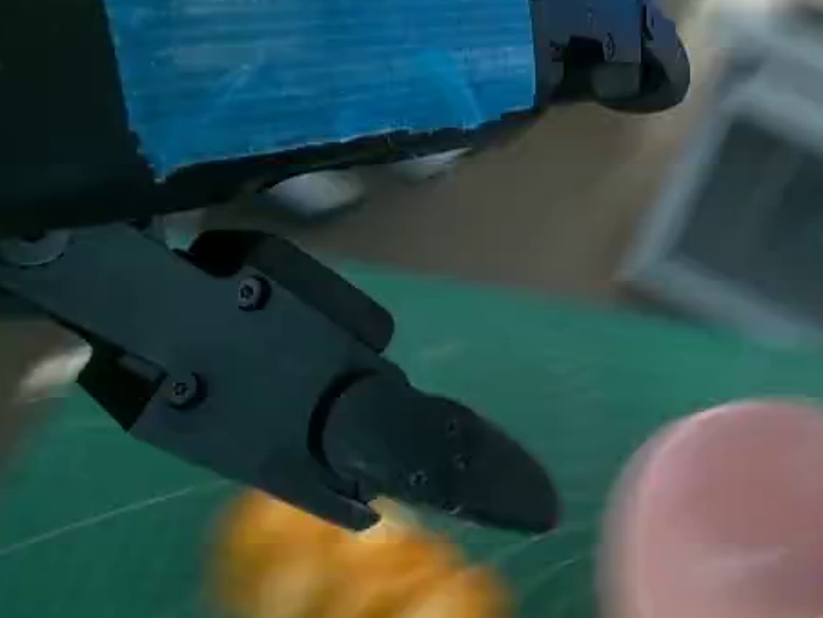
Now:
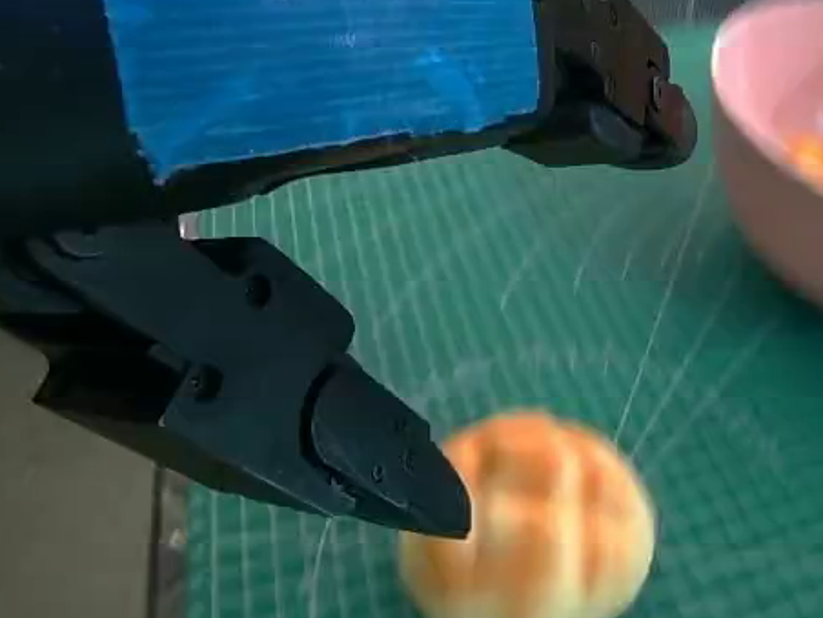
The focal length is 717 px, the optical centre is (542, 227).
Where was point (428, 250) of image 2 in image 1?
hidden
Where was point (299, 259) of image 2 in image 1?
[144, 484]
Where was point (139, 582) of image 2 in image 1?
out of view
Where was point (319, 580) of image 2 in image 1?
out of view
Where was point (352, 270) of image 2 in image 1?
[190, 520]
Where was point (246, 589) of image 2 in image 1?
out of view
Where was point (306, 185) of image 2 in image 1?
hidden
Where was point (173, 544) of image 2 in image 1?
out of view
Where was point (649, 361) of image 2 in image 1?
out of view
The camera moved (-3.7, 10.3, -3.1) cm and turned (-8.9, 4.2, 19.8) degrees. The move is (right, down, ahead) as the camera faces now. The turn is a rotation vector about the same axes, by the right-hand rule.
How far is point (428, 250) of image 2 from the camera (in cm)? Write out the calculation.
In image 1: hidden, so can't triangulate
Depth by eye ~ 34.8 cm
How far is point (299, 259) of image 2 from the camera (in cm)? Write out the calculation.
In image 1: (144, 484)
Lens distortion: small
Corrected for the turn = (144, 484) rotated by (8.9, -4.2, -19.8) degrees = (190, 497)
Parallax in y = 497 - 259 = 238 px
Pixels from centre = 497 - 227 = 270 px
Depth = (focal length * move down - pixels from centre * move ahead) / parallax = (717 * 10.3 - 270 * (-3.1)) / 238 = (7385.1 - (-837)) / 238 = 8222.1 / 238 = 34.5 cm
